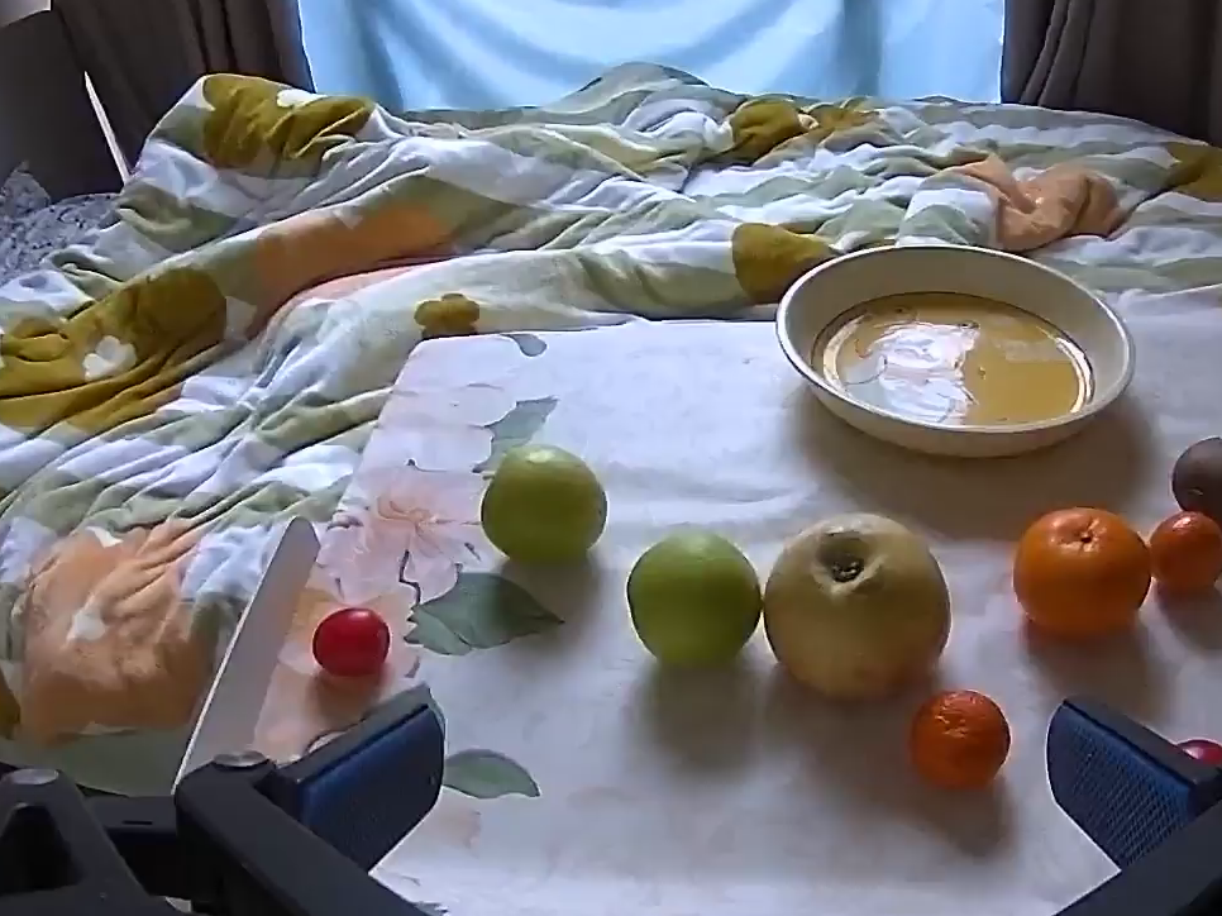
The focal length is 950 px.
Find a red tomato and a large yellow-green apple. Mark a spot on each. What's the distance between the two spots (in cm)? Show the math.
Red tomato: at (352, 640), depth ≈ 36.1 cm
Large yellow-green apple: at (858, 618), depth ≈ 32.8 cm
Difference in the image plane ≈ 20.1 cm
Depth difference = 36.1 − 32.8 = 3.3 cm
Distance = √(difference in the image plane² + depth difference²) = √(20.1² + 3.3²) = 20.4 cm
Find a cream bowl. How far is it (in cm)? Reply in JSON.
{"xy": [838, 286], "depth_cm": 55.4}
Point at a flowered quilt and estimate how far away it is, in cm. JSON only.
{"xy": [22, 544], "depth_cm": 69.6}
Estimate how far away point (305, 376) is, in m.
0.84
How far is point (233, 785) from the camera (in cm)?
8.6
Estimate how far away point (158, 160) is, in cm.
101.6
